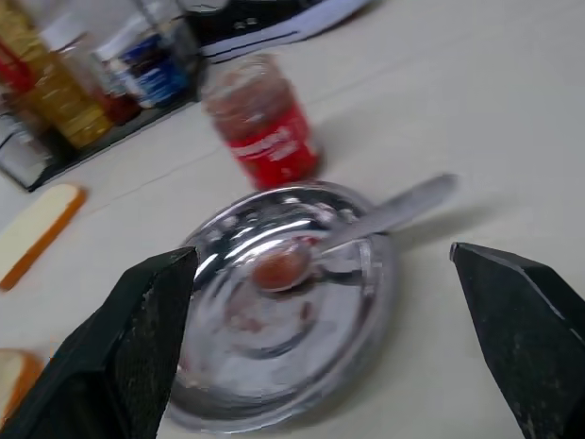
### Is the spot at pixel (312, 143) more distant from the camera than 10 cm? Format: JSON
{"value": true}

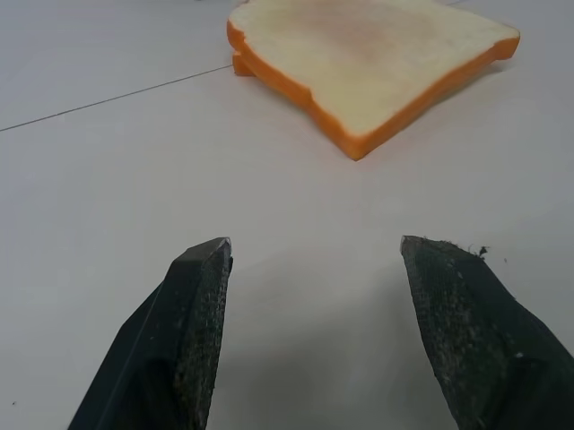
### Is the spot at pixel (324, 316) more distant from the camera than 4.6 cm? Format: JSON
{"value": true}

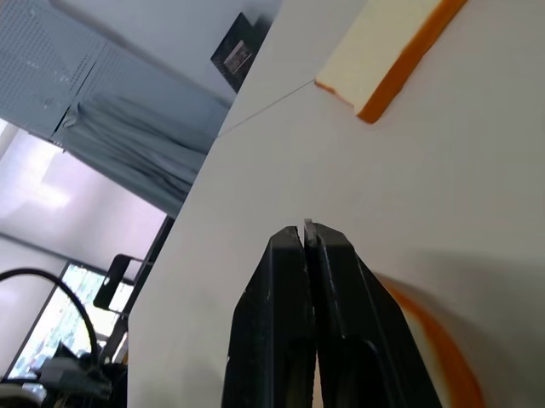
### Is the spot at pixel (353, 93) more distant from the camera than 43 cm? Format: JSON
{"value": false}

